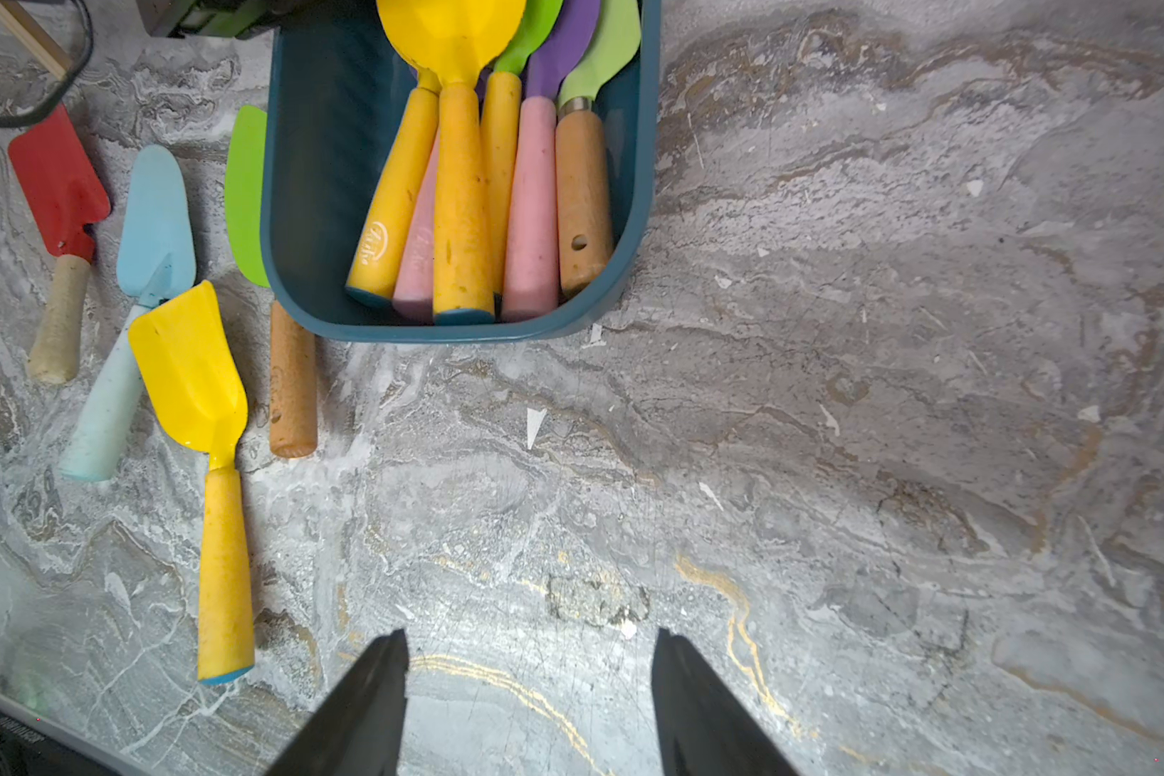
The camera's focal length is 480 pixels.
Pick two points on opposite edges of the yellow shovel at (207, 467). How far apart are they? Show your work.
Actual span ≈ 19.7 cm
Opposite edges: (173, 299), (249, 668)
Apparent span = √((249 - 173)² + (668 - 299)²) = 377 px
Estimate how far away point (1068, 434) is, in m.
0.170
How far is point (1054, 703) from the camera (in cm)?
16.6
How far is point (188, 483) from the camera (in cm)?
29.7
